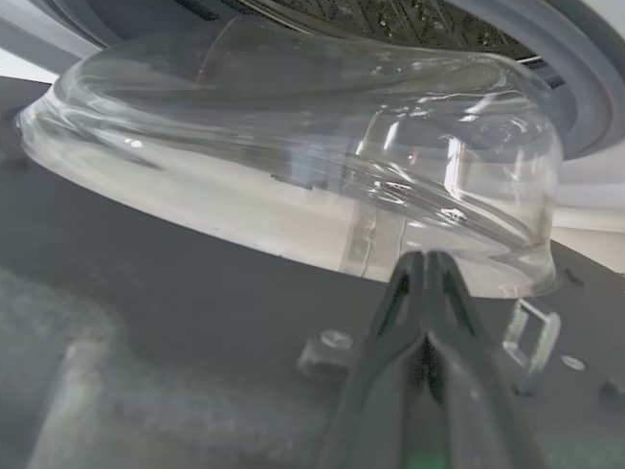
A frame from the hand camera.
Measured from the camera, is the spot at pixel 75,30 farther than the spot at pixel 601,50? (Y/N)
Answer:
Y
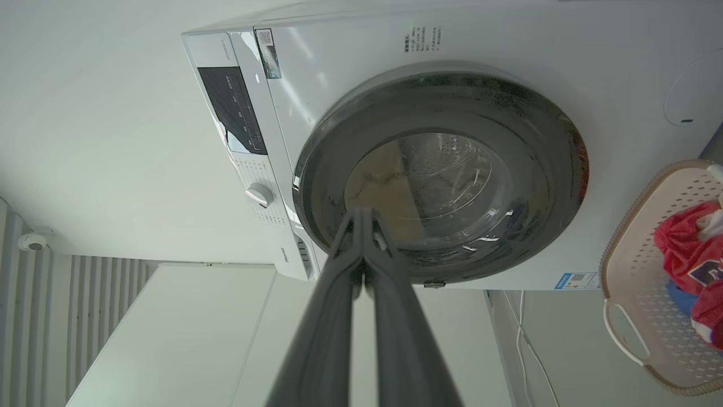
Measured from the camera, is the door at 542,170 farther than the spot at pixel 124,231? (Y/N)
Answer:
N
